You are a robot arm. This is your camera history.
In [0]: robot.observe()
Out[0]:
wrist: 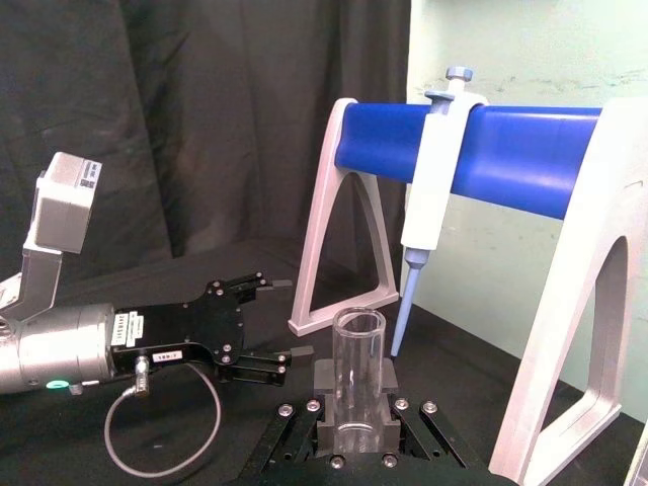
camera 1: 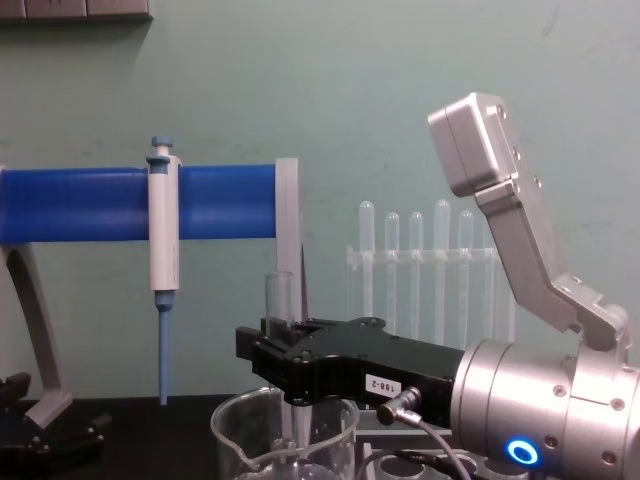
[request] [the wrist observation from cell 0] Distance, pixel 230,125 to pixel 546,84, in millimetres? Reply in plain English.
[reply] They're about 519mm apart.
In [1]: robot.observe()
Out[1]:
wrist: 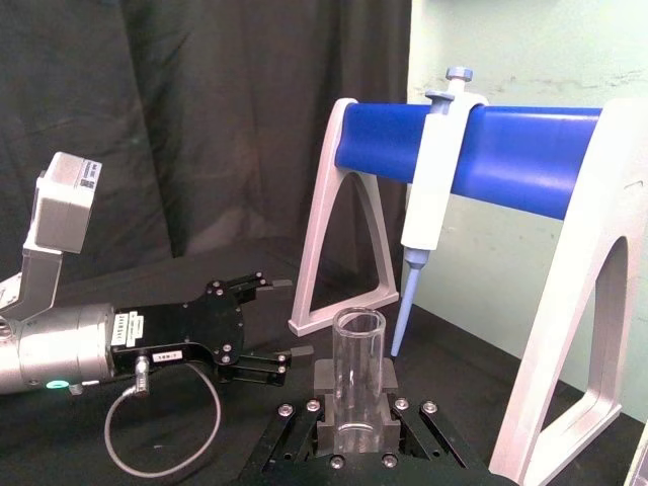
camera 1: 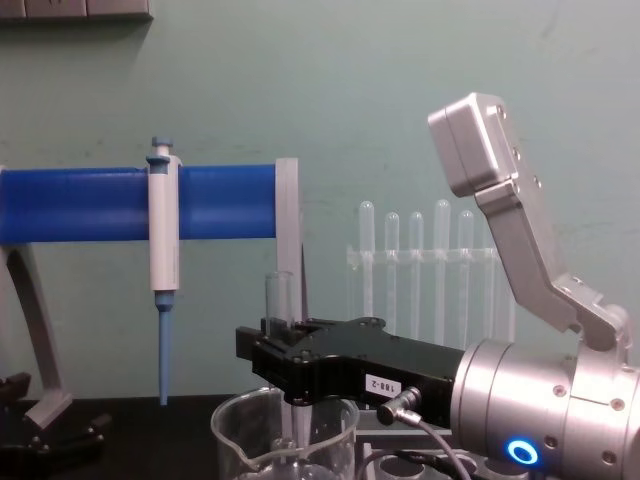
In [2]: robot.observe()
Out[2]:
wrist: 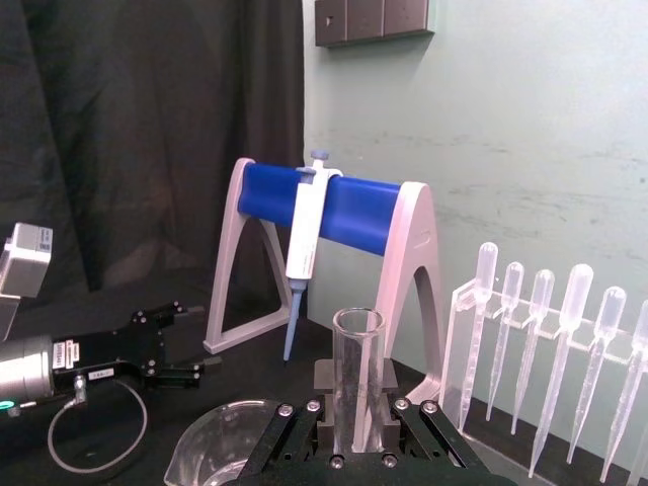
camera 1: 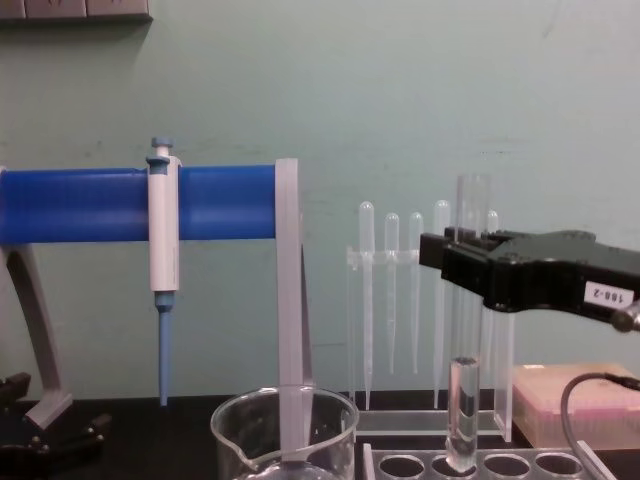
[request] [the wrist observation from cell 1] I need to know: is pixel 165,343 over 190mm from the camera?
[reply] yes
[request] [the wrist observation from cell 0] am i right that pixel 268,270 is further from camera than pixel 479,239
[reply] no
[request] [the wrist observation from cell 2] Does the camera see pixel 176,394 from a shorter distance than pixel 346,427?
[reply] no
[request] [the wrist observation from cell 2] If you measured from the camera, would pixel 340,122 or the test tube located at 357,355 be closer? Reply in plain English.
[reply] Should be the test tube located at 357,355.
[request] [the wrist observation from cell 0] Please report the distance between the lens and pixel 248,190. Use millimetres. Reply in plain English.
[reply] Somewhere near 764mm.
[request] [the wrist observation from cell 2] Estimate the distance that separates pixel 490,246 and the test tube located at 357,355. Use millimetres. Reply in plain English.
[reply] About 241mm apart.
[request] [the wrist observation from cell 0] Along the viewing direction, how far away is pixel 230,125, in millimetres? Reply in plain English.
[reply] I'd estimate 704mm.
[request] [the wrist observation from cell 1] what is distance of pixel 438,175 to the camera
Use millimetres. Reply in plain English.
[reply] About 296mm from the camera.
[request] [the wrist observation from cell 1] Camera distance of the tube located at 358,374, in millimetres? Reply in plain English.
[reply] It's about 134mm away.
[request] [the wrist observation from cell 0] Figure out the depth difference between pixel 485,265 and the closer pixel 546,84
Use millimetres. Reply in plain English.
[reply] It's 187mm deeper.
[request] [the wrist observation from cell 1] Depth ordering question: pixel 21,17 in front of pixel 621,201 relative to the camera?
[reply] no
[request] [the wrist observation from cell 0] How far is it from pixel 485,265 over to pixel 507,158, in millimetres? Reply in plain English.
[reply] Around 568mm, point to point.
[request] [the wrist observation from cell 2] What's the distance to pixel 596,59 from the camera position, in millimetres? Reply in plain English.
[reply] I'd estimate 559mm.
